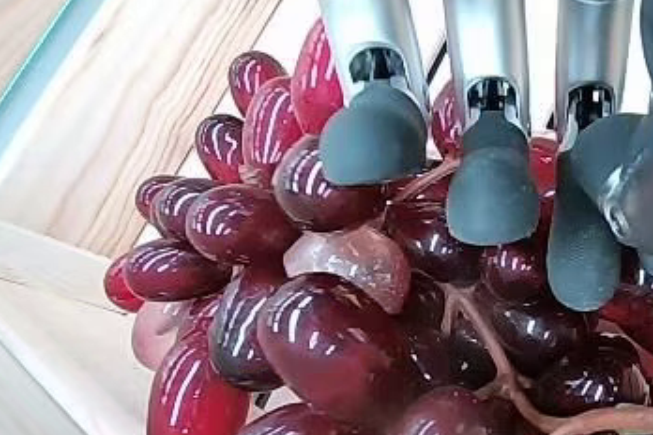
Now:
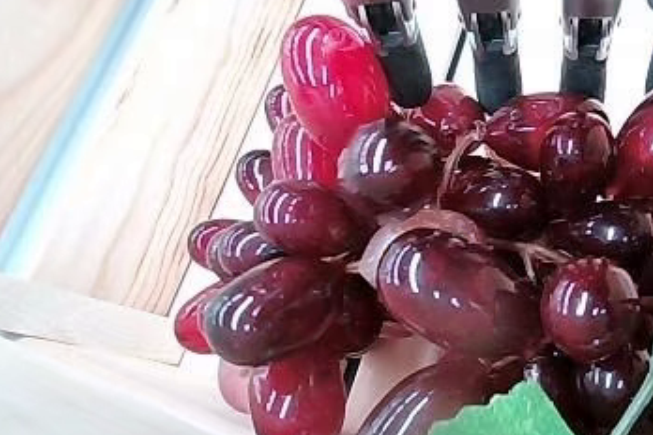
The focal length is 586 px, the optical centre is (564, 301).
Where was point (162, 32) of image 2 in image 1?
out of view
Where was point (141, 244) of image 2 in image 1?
[104, 187]
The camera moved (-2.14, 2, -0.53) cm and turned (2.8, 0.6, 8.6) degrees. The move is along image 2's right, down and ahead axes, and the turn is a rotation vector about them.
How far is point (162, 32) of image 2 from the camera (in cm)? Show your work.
Match in image 1: out of view, so can't triangulate
Depth by eye ≈ 28.1 cm
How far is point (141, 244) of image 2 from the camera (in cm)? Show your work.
Match in image 1: (104, 187)
Lens distortion: small
Without the rotation = (104, 187) rotated by (-2.8, -0.6, -8.6) degrees = (87, 286)
Disparity in x = 87 − 141 = -54 px
Pixels from centre = 87 − 564 = -477 px
Depth = (focal length × move right − pixels from centre × move ahead) ÷ disparity = (586 × (-2.14) − (-477) × (-0.53)) ÷ (-54) = (-1254.04 − 252.81) ÷ (-54) = -1506.85 ÷ (-54) = 27.9 cm
